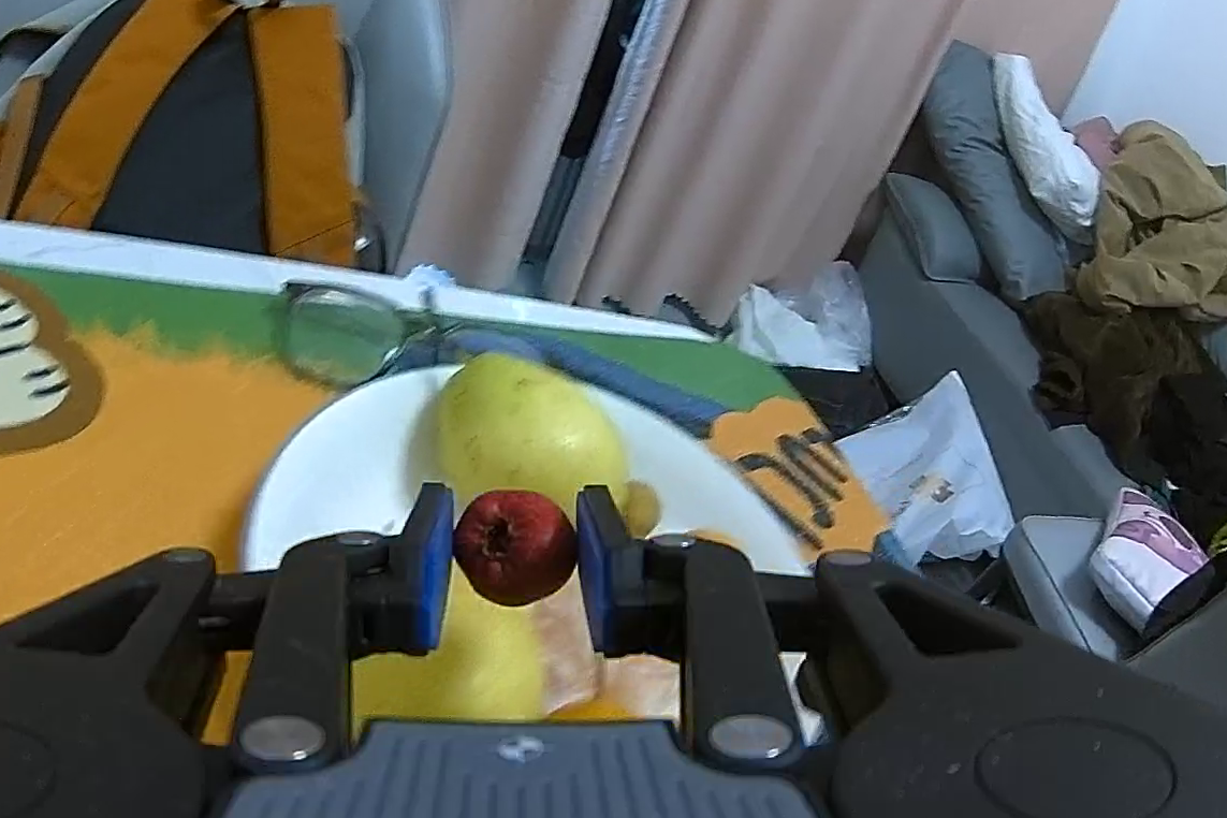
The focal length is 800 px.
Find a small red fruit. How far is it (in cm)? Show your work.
Position in the image: (513, 544)
Edge pixels: (483, 493), (547, 597)
Size in the image = √((547 - 483)² + (597 - 493)²) = 122 px
True size ≈ 2.1 cm
Depth = focal length × true size / size in the image = 800 × 2.1 / 122 = 13.8 cm
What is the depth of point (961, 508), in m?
1.29
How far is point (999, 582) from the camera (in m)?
0.96
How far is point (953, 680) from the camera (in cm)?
6.2
